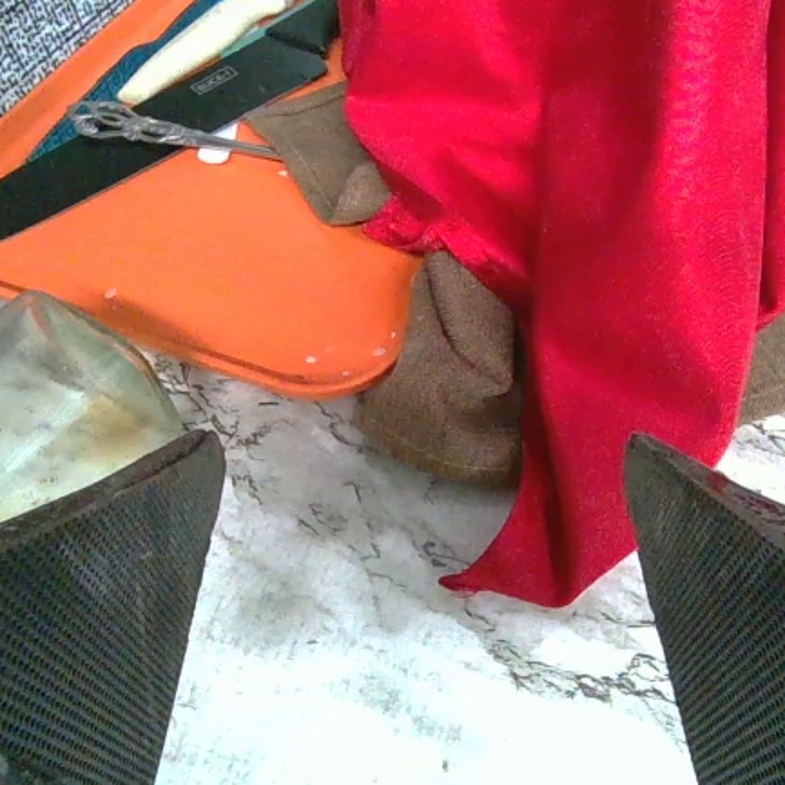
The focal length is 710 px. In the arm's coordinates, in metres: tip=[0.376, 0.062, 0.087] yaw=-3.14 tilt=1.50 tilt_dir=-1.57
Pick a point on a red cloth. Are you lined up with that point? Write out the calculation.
Red cloth: at (606, 113)
Where the gripper would land if it went straight down: (400, 579)
Offset right in the image ≈ 0.058 m
Offset up in the image ≈ 0.107 m
Image right, in the arm's axes = (cos(yaw), sin(yaw)) = (cos(-3.14), sin(-3.14)) = (-1.000, -0.002)
Image up, in the arm's axes = (-sin(yaw), cos(yaw)) = (0.002, -1.000)
Move = offset right * image right + offset up * image up = 0.058 * (-1.000, -0.002) + 0.107 * (0.002, -1.000) = (-0.058, -0.107) m
Goal = tip + move = (0.376, 0.062) + (-0.058, -0.107) = (0.318, -0.045) m
Distance to move = sqrt((-0.058)^2 + (-0.107)^2) = 0.122 m
Lined up (within 0.02 m)? 0.122 >= 0.02, so no
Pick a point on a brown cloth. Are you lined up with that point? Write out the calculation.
Brown cloth: at (446, 408)
Where the gripper would land if it went straight down: (400, 579)
Offset right in the image ≈ 0.014 m
Offset up in the image ≈ 0.045 m
Image right, in the arm's axes = (cos(yaw), sin(yaw)) = (cos(-3.14), sin(-3.14)) = (-1.000, -0.002)
Image up, in the arm's axes = (-sin(yaw), cos(yaw)) = (0.002, -1.000)
Move = offset right * image right + offset up * image up = 0.014 * (-1.000, -0.002) + 0.045 * (0.002, -1.000) = (-0.014, -0.045) m
Goal = tip + move = (0.376, 0.062) + (-0.014, -0.045) = (0.362, 0.017) m
Distance to move = sqrt((-0.014)^2 + (-0.045)^2) = 0.047 m
Lined up (within 0.02 m)? 0.047 >= 0.02, so no
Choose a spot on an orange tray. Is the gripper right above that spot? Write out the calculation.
Orange tray: at (200, 260)
Where the gripper would land if it went straight down: (400, 579)
Offset right in the image ≈ -0.083 m
Offset up in the image ≈ 0.127 m
Image right, in the arm's axes = (cos(yaw), sin(yaw)) = (cos(-3.14), sin(-3.14)) = (-1.000, -0.002)
Image up, in the arm's axes = (-sin(yaw), cos(yaw)) = (0.002, -1.000)
Move = offset right * image right + offset up * image up = -0.083 * (-1.000, -0.002) + 0.127 * (0.002, -1.000) = (0.083, -0.127) m
Goal = tip + move = (0.376, 0.062) + (0.083, -0.127) = (0.459, -0.065) m
Distance to move = sqrt(0.083^2 + (-0.127)^2) = 0.152 m
Lined up (within 0.02 m)? 0.152 >= 0.02, so no
